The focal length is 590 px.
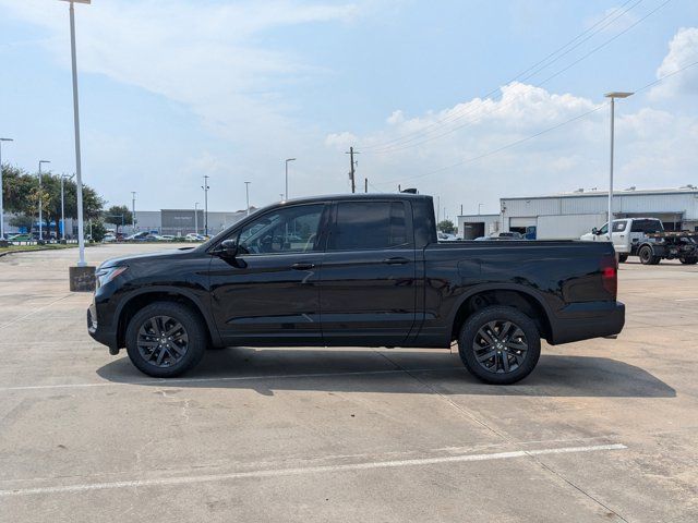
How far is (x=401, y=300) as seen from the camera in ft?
20.9

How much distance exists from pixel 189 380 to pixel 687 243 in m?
26.3

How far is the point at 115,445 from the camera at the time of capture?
183 inches

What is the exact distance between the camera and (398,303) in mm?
6359

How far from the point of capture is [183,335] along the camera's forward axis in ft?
21.5

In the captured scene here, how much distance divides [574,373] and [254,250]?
158 inches

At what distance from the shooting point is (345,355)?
26.1 ft

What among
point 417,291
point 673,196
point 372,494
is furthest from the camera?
point 673,196

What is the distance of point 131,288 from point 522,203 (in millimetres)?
66942

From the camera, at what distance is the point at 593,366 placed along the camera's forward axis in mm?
7395

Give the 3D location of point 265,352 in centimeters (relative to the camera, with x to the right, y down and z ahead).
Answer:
(-115, 125, 819)

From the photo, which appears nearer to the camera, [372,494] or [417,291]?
[372,494]

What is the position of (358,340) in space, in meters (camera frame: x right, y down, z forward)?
(0.10, 0.86, 6.45)

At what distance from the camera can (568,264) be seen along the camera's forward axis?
6.41m

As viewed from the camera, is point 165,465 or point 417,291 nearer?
point 165,465

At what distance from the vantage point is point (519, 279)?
636 centimetres

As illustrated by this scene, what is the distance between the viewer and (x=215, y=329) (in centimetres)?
650

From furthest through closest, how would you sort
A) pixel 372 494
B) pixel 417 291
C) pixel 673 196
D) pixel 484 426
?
pixel 673 196, pixel 417 291, pixel 484 426, pixel 372 494

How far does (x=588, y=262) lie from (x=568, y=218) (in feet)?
156

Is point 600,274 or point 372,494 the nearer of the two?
point 372,494

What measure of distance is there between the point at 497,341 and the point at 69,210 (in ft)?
264

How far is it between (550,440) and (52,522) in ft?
11.8

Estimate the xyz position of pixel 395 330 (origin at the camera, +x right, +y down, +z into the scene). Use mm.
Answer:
(499, 745, 6395)
